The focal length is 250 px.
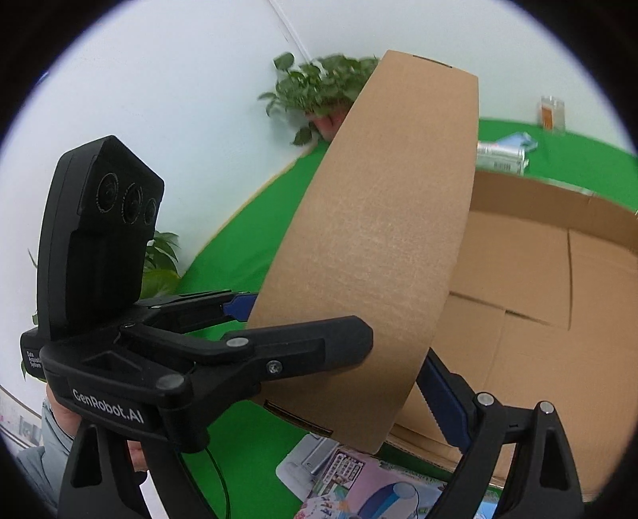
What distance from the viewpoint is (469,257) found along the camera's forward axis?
277 millimetres

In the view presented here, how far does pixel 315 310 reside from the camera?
106 millimetres

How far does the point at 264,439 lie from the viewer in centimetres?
24.2

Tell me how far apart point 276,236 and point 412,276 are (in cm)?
45.3

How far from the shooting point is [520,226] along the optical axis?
266 millimetres

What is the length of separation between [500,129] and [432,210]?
74.1 centimetres

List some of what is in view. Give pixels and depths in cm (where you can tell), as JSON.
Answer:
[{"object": "colourful picture box", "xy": [379, 491]}, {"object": "white carton", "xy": [503, 156], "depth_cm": 35.5}, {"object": "jar", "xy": [552, 112]}]

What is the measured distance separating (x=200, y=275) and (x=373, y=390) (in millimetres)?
575

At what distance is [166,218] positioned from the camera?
584 mm

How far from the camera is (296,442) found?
8.96 inches

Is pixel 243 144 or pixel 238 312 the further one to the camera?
pixel 243 144

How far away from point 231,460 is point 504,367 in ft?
1.10

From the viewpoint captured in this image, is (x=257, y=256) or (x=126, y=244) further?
(x=257, y=256)

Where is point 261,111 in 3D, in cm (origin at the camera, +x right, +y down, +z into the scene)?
(-20.5, -56.2, 69.1)

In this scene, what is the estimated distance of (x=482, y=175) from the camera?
285 millimetres

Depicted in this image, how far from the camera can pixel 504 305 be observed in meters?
0.22

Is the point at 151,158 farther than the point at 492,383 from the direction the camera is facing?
Yes

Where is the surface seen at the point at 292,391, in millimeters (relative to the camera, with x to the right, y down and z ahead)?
(-13, 52, 100)
